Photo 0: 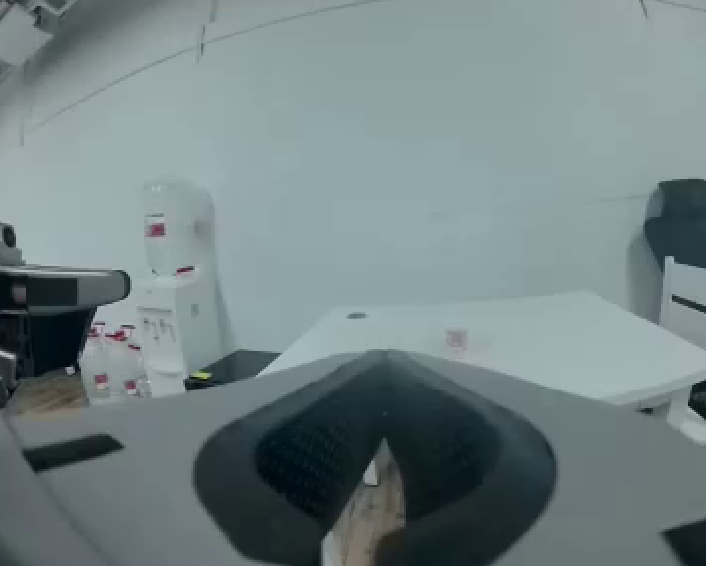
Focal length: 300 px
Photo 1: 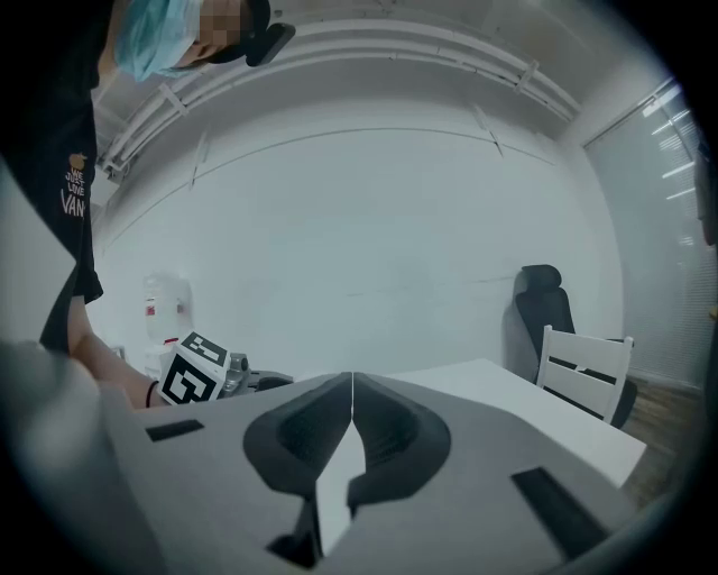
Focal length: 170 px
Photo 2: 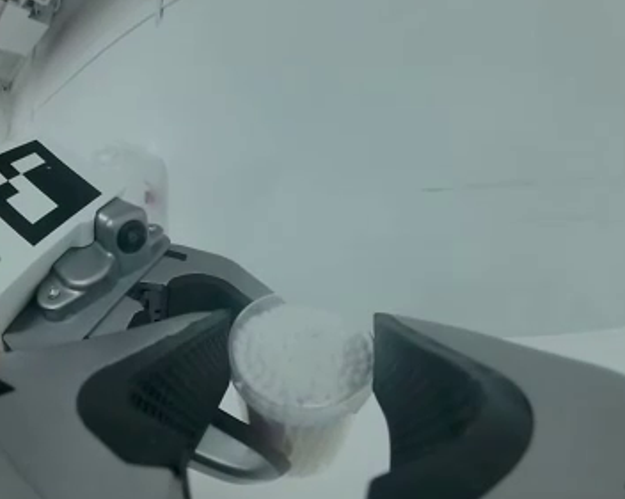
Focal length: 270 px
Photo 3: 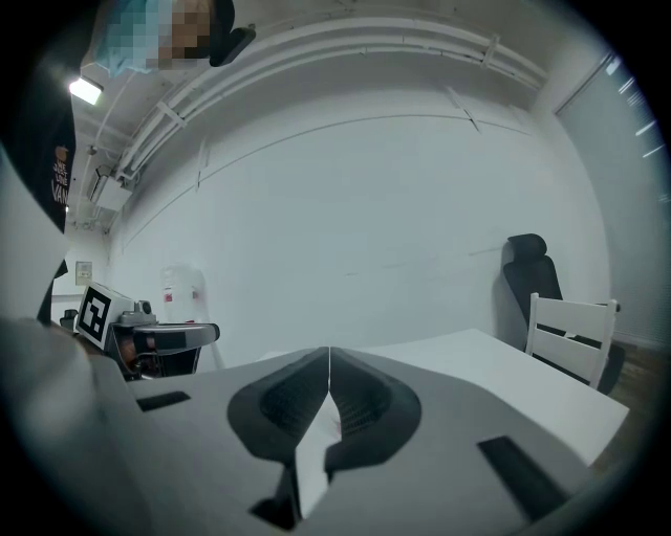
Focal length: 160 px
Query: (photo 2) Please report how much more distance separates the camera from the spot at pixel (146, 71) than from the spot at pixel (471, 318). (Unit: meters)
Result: 0.32 m
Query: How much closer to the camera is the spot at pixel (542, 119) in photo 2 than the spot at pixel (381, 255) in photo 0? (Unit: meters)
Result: 0.73 m
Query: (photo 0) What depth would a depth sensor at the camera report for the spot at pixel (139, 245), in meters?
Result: 1.66 m
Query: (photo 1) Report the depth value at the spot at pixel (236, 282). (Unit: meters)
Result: 0.87 m
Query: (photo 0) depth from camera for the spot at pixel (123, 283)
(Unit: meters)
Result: 0.23 m
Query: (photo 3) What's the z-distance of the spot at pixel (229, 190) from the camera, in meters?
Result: 1.05 m
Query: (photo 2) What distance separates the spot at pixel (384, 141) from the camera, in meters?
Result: 0.74 m
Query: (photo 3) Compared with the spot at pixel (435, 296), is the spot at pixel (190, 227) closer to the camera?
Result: no
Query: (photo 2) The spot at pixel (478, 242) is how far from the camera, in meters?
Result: 0.71 m
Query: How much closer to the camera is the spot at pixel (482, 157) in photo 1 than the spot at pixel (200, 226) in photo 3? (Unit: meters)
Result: 0.21 m
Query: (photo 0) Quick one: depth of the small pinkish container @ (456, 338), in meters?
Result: 0.74 m
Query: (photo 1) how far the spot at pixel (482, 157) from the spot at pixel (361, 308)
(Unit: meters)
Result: 1.37 m
